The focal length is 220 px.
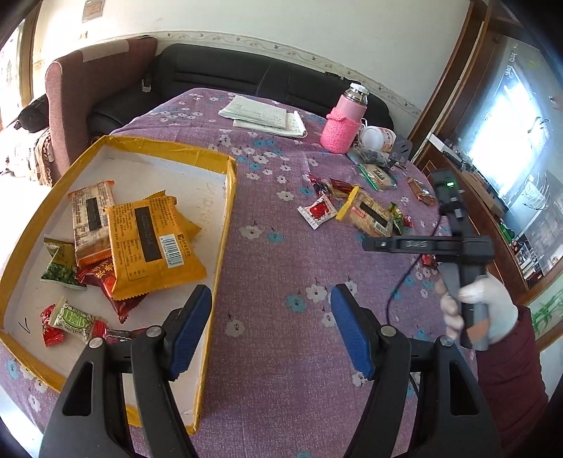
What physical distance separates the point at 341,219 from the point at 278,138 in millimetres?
218

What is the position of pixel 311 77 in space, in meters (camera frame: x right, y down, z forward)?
(0.289, -1.077, 1.231)

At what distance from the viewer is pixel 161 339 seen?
0.224 feet

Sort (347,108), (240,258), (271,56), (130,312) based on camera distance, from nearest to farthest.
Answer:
(130,312), (240,258), (347,108), (271,56)

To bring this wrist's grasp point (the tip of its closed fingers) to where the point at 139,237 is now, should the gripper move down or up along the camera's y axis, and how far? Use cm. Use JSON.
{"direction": "up", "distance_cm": 2.9}

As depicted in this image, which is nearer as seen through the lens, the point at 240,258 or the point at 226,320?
the point at 226,320

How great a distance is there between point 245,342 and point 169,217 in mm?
137

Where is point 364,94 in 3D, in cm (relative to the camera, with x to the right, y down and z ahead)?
(21.3, -31.1, 39.2)

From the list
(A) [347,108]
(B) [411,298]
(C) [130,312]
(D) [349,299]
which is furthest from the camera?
(A) [347,108]

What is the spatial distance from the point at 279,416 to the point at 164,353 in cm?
15.0

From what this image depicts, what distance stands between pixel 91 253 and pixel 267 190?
0.26 metres

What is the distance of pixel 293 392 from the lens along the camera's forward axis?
160 millimetres

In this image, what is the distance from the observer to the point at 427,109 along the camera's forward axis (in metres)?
1.17

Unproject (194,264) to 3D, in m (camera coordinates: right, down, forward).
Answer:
(-0.064, 0.028, 0.173)

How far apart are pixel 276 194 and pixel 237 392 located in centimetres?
27.2

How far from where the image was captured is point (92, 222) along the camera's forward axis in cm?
17.1

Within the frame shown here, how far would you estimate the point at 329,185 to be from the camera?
0.38 metres

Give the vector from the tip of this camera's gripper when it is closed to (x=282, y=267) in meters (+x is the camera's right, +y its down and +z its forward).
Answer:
(0.013, 0.008, 0.121)

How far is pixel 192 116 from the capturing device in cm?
43.6

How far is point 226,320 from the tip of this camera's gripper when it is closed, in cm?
9.0

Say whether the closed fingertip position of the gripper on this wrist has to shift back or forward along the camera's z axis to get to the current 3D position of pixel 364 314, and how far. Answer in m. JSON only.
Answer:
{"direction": "back", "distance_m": 0.046}

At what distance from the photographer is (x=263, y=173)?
0.36 m

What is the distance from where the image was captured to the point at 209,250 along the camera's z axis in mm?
233

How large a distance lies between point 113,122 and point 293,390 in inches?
54.06

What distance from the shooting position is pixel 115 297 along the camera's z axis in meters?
0.13

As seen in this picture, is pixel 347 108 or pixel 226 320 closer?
pixel 226 320

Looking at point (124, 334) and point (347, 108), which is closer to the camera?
point (124, 334)
